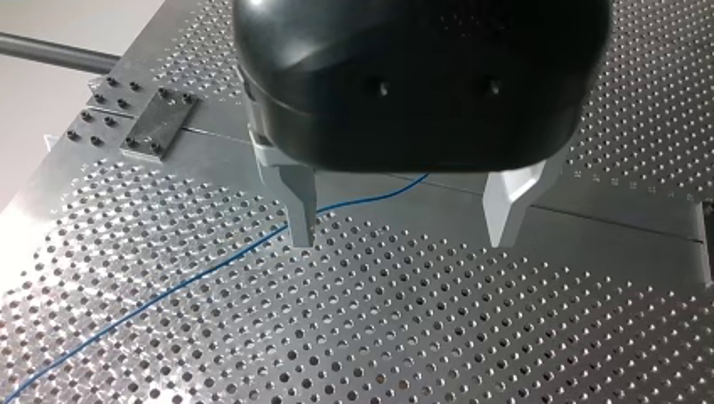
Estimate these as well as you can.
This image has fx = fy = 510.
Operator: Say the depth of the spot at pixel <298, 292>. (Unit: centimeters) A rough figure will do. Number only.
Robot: 48
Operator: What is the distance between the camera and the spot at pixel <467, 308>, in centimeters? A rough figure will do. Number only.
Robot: 48
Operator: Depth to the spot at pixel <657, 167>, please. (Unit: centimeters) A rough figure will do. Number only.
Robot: 57
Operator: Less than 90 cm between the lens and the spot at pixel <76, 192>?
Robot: yes
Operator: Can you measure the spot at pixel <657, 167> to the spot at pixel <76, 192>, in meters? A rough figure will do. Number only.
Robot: 0.63
